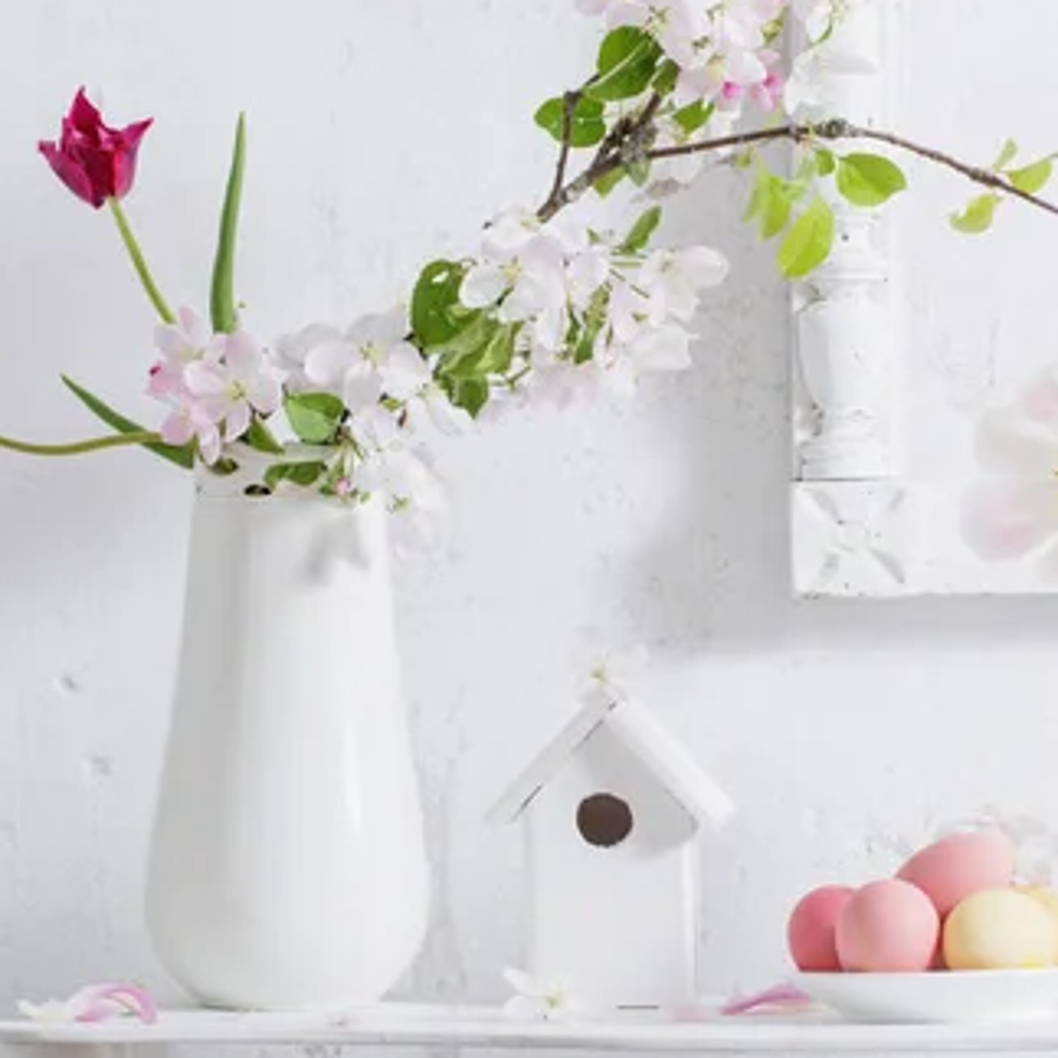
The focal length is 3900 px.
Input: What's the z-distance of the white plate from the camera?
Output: 5.9 feet
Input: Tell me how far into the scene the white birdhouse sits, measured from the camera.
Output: 6.2 feet
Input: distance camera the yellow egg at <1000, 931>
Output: 5.9 feet
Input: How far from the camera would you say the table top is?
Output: 5.9 feet
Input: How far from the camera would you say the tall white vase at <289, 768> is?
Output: 6.0 feet
